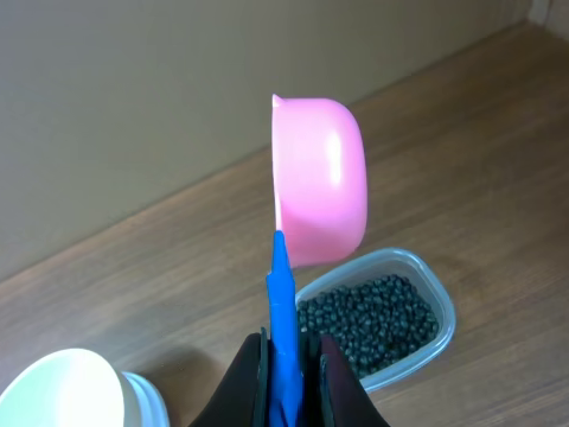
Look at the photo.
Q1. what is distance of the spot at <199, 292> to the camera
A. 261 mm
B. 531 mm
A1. B

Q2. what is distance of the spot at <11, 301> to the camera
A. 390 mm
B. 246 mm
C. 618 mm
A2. C

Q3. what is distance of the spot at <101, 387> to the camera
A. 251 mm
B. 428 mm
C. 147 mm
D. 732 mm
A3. B

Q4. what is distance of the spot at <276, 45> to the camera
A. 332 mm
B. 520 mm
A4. B

